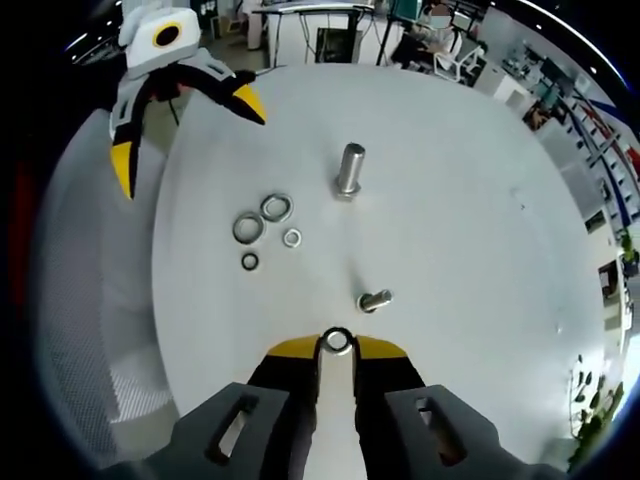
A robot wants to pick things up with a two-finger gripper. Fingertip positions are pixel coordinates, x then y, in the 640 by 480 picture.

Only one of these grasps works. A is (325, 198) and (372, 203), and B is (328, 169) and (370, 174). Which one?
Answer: B

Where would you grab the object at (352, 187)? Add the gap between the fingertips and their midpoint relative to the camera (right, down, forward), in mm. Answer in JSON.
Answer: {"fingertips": [[329, 166], [369, 177]], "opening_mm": 41, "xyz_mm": [20, -71, 200]}

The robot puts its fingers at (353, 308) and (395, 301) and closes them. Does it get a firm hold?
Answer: Yes

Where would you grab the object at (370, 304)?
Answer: [[368, 286], [382, 313]]

